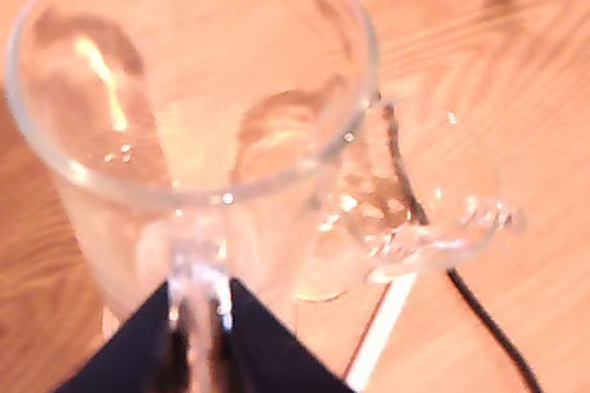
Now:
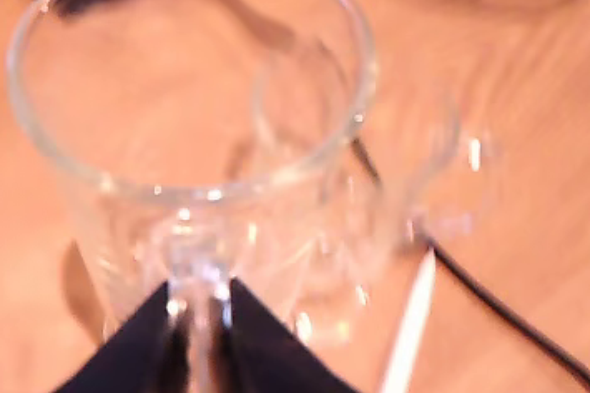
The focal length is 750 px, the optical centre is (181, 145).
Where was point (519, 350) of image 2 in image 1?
[474, 333]
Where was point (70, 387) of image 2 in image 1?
on the gripper
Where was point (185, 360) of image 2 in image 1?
moved
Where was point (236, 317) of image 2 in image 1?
on the gripper
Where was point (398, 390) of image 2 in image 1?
[369, 356]
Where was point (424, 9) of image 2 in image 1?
out of view
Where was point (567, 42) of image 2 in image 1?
out of view
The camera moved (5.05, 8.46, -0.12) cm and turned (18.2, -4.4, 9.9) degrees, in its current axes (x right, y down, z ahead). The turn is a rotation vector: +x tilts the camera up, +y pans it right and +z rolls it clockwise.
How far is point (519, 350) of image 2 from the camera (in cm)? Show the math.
Same point in image 1: (474, 333)
Lens distortion: small
With the camera's turn undone = (474, 333) rotated by (-18.2, 4.4, -9.9) degrees = (645, 558)
Shift in y = 558 - 350 = 208 px
Pixels from centre = 558 - 145 = 413 px
Depth = (focal length × move down - pixels from centre × move ahead) / shift = (750 × 8.46 - 413 × (-0.12)) / 208 = (6345 - (-49.56)) / 208 = 6394.56 / 208 = 30.7 cm
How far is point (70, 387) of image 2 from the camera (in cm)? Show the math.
Same point in image 1: it moves with the camera, so can't triangulate
Depth ≈ 9.5 cm
